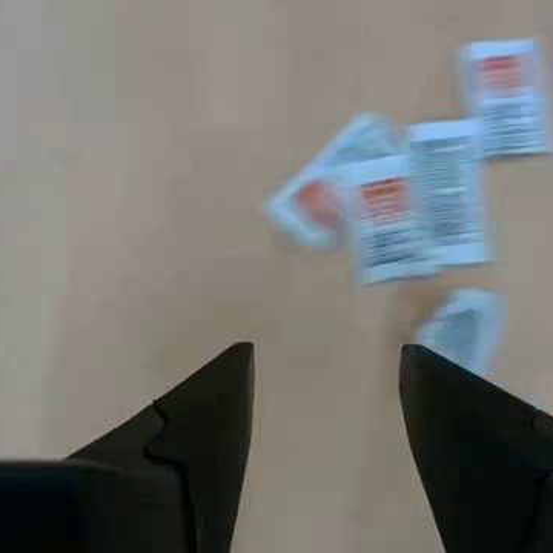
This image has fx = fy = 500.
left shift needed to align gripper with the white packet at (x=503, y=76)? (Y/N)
N
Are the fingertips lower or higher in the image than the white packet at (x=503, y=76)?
lower
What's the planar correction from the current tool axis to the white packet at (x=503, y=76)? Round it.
right: 10 centimetres; up: 7 centimetres
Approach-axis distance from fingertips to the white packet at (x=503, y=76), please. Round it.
~15 centimetres
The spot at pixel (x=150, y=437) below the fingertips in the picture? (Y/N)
Y
